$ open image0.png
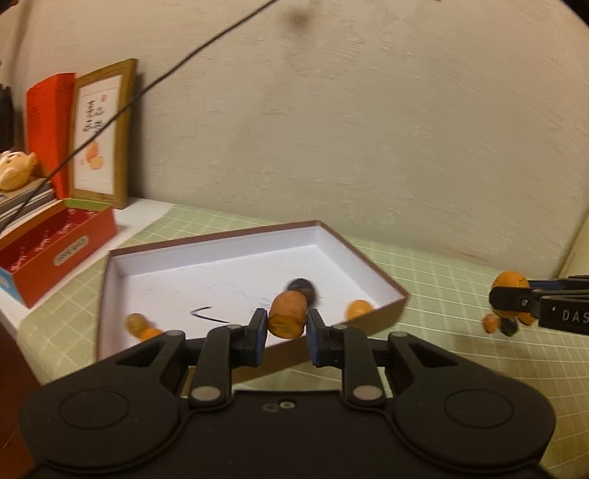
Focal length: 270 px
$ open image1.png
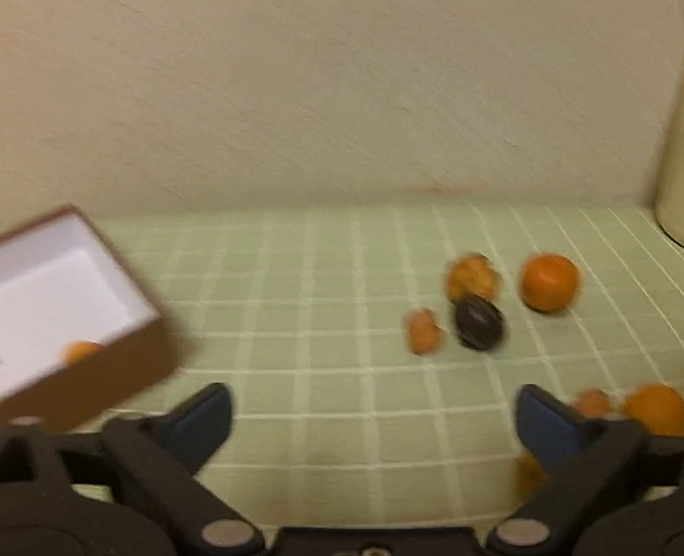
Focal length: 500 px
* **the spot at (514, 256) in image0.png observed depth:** 44.8cm
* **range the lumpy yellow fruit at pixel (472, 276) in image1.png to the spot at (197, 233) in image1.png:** 24.7cm
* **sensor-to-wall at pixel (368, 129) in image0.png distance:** 43.4cm
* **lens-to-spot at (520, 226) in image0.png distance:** 41.7cm
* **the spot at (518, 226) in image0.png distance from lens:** 41.9cm
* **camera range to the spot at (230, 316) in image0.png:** 30.7cm
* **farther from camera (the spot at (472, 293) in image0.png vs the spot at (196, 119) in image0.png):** The spot at (196, 119) in image0.png
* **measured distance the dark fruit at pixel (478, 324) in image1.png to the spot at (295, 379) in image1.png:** 11.4cm
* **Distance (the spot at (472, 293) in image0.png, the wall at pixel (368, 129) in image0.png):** 33.3cm
